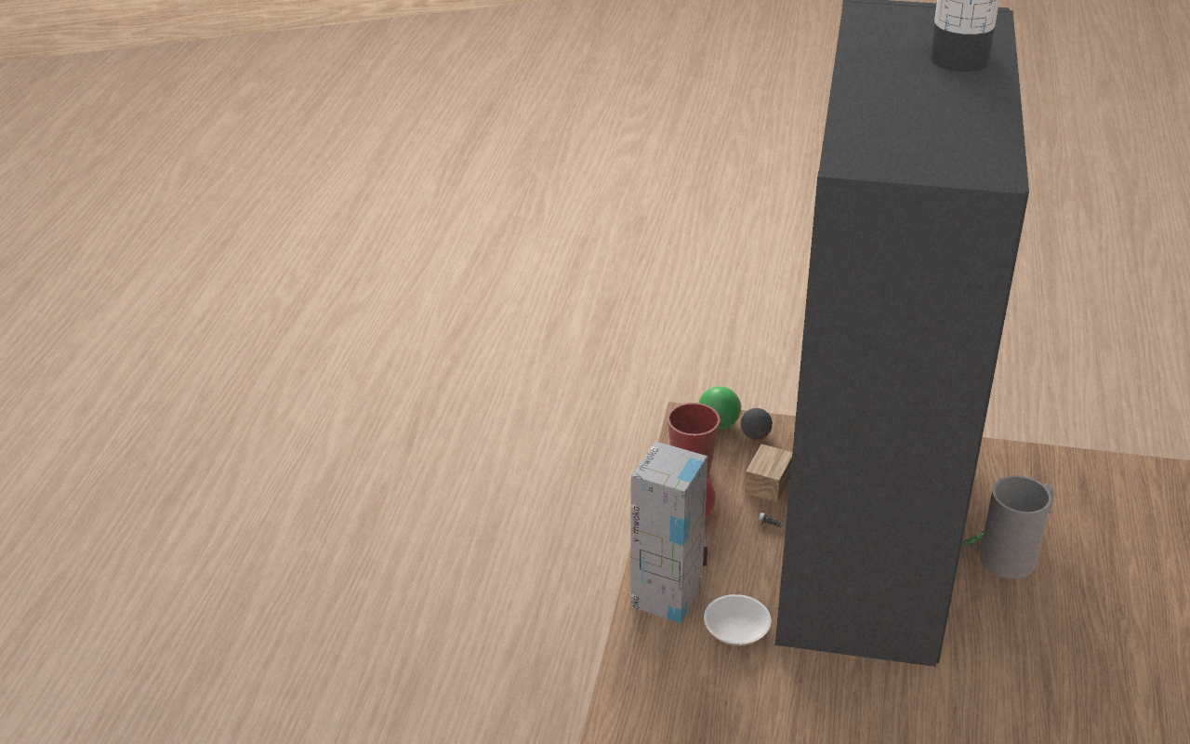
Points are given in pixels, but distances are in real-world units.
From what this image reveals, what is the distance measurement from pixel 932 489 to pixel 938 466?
0.032 meters

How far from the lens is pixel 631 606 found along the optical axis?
171.7 centimetres

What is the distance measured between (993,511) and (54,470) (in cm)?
194.8

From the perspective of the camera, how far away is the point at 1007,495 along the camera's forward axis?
1.752 metres

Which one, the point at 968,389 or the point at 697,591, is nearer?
the point at 968,389

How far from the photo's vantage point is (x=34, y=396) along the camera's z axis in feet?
10.130

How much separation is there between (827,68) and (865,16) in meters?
2.823

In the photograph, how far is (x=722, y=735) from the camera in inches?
61.61

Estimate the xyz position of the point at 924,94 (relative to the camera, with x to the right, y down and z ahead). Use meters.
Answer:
(0.325, -0.274, 1.431)

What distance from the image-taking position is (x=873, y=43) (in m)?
1.529

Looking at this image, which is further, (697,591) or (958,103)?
(697,591)

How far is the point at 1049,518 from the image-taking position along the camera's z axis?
183.2 centimetres

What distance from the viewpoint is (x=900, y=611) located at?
1598mm

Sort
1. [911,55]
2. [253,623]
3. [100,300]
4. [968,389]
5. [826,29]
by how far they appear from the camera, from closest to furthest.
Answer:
[968,389]
[911,55]
[253,623]
[100,300]
[826,29]

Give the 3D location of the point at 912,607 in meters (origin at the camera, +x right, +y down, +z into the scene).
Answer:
(0.349, 0.259, 1.591)

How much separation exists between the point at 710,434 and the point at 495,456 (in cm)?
113.4

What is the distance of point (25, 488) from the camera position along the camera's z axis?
2.850 meters
